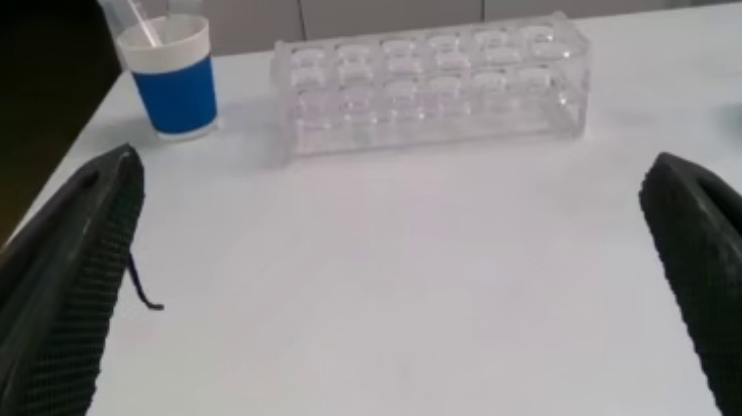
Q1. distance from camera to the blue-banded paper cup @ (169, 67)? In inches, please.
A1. Its depth is about 21.0 inches.

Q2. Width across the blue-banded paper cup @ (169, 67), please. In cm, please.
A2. roughly 6.4 centimeters

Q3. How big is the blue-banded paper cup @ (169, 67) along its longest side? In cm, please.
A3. 10.8 centimeters end to end.

